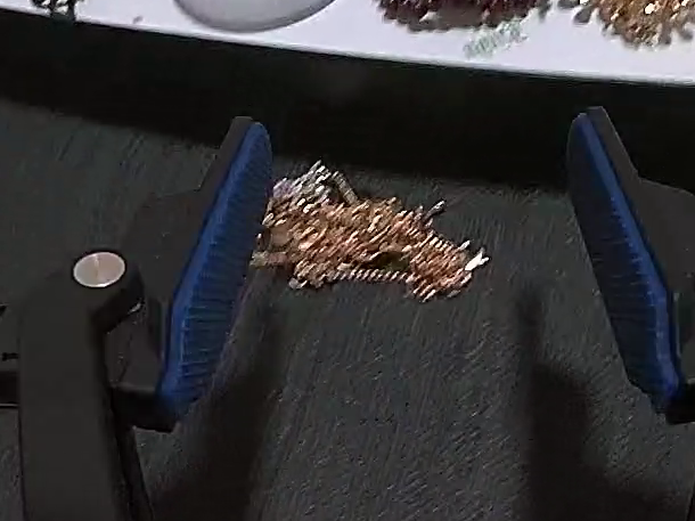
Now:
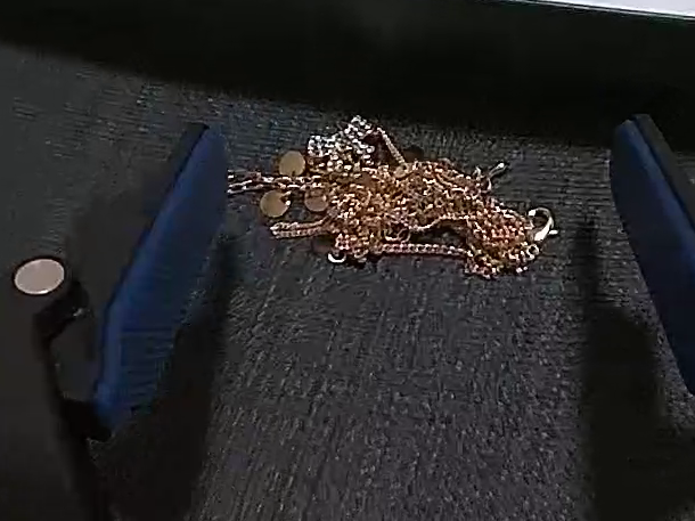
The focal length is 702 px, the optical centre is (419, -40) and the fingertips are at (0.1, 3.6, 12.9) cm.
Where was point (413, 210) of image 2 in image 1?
[361, 242]
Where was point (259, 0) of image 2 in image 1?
[233, 64]
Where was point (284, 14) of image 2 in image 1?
[254, 76]
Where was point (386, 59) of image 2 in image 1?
[341, 115]
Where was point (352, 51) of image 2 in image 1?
[312, 109]
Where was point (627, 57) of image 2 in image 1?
[554, 111]
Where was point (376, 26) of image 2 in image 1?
[334, 87]
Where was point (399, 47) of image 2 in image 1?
[352, 104]
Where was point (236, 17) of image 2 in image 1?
[213, 80]
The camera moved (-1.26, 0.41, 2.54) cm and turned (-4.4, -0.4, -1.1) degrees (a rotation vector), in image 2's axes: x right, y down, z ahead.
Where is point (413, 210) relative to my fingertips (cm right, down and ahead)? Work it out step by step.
In image 1: (361, 242)
Lens distortion: too large to triangulate
Depth by eye ~ 13.8 cm
Right of the camera ~ -0.1 cm
Down from the camera ~ 5.1 cm
From the fingertips = (right, down, depth) - fingertips = (-0.1, 5.1, 13.8) - (0.1, 3.6, 12.9) = (-0.2, 1.5, 0.9) cm
Would closing now pinch that exact spot? maybe
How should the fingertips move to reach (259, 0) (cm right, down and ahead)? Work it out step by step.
In image 1: (233, 64)
Lens distortion: too large to triangulate
Depth by eye ~ 14.6 cm
Right of the camera = (x - centre x) * depth / focal length = (259 - 419) * 14.6 / 702 = -3.3 cm
Down from the camera = (y - centre y) * depth / focal length = (0 - (-40)) * 14.6 / 702 = 0.8 cm
From the fingertips = (right, down, depth) - fingertips = (-3.3, 0.8, 14.6) - (0.1, 3.6, 12.9) = (-3.4, -2.8, 1.7) cm
Would closing now pinch that exact spot? no
